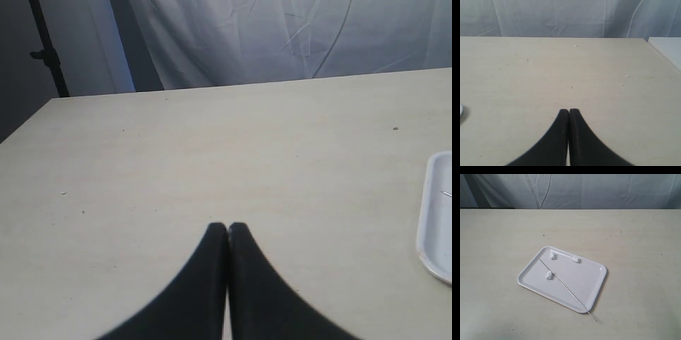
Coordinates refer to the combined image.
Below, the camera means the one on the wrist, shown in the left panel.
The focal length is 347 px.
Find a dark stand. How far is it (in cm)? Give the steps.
Pixel: (44, 46)
Opposite edges: (30, 55), (53, 46)
Size in pixels = √((53 − 30)² + (55 − 46)²) = 25 px
Physical size ≈ 5.3 cm
Distance = focal length × physical size / size in pixels = 347 × 5.3 / 25 = 73.6 cm
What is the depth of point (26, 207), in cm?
42.7
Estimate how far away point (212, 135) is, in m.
0.524
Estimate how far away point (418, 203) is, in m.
0.365
